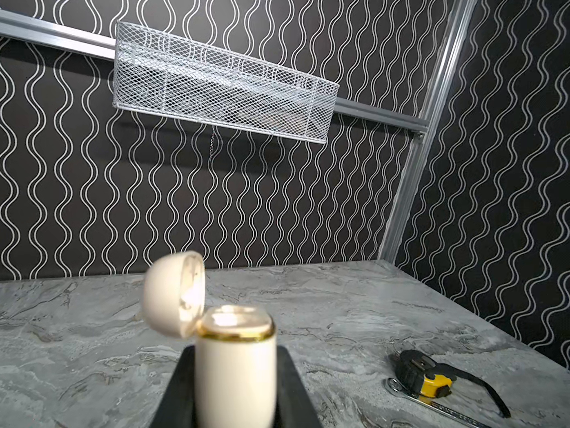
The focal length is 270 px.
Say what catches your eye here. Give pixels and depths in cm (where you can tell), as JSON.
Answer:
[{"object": "mesh basket", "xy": [222, 92]}, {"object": "open cream charging case", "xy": [236, 385], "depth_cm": 6.4}]

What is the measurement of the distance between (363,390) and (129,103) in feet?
1.678

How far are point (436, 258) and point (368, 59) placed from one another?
1.808ft

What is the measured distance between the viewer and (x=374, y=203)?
0.907 metres

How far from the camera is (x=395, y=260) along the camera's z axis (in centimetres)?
98.7

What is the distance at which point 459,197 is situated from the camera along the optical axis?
32.63 inches

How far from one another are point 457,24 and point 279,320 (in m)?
0.868

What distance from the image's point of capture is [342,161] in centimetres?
79.3

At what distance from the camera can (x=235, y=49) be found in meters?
0.554

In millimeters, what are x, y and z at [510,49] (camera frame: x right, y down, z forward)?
(522, -366, 741)

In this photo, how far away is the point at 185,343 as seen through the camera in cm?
40.2

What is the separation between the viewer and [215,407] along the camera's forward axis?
2.54 inches

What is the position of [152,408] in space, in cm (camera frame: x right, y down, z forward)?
(-15.6, 21.1, 30.2)

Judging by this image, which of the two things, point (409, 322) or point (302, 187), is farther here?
point (302, 187)

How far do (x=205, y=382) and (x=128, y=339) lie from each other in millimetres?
401

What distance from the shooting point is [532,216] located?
70.3 cm

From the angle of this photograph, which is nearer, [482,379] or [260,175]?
[482,379]

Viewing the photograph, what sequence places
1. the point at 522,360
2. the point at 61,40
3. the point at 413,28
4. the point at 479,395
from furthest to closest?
the point at 413,28 → the point at 522,360 → the point at 479,395 → the point at 61,40
